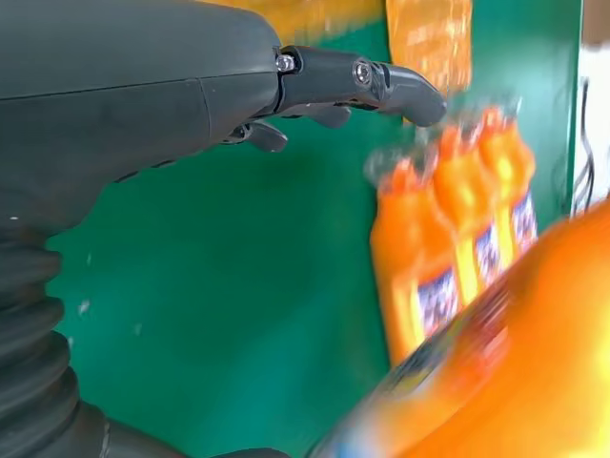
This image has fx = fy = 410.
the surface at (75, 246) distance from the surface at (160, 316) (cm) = 6.5
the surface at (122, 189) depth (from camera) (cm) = 23.4
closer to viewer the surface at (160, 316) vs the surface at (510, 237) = surface at (160, 316)
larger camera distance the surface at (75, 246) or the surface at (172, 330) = surface at (172, 330)
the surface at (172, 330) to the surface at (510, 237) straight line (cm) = 31.9
